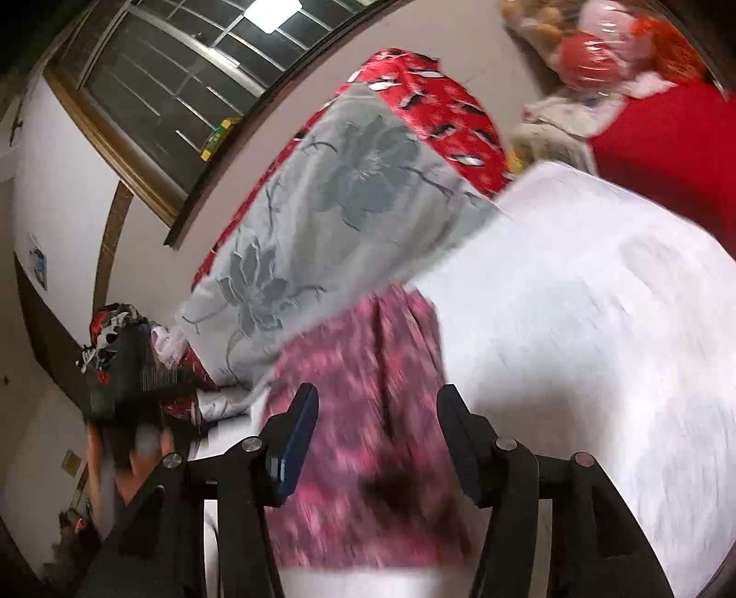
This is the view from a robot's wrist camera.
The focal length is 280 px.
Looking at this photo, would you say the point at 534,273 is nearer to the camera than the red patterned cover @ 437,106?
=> yes
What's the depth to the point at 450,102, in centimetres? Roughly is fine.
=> 34 cm.
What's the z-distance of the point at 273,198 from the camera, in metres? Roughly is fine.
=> The point at 273,198 sits about 0.39 m away.
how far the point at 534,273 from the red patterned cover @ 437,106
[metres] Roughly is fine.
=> approx 0.32 m
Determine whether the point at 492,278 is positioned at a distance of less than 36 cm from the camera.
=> yes
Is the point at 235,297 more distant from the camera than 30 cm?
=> yes
